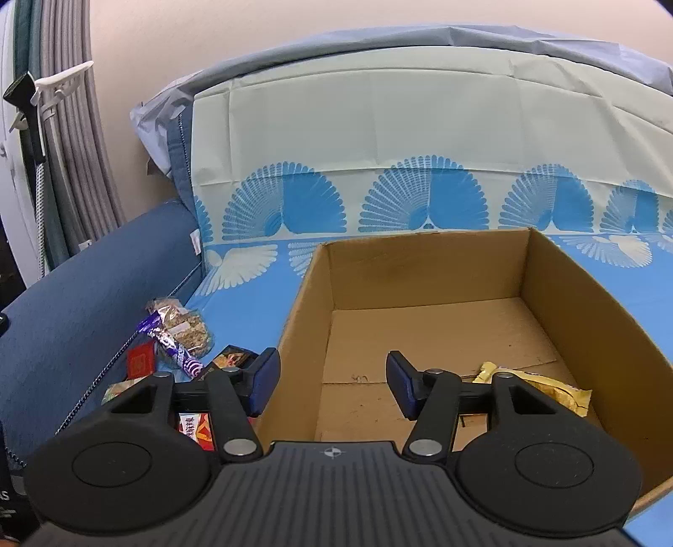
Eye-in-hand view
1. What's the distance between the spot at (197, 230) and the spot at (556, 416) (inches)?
about 26.8in
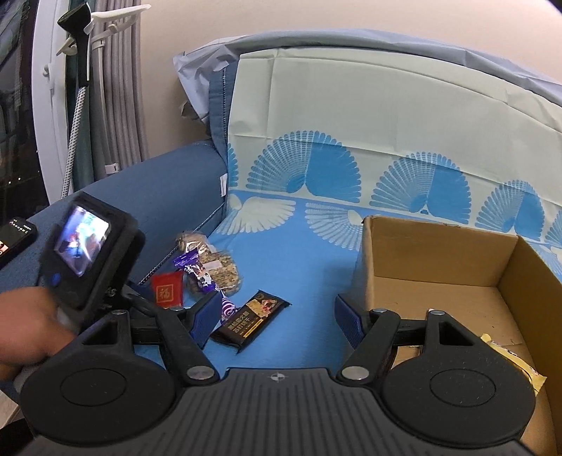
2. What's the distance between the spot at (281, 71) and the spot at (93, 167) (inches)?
about 25.1in
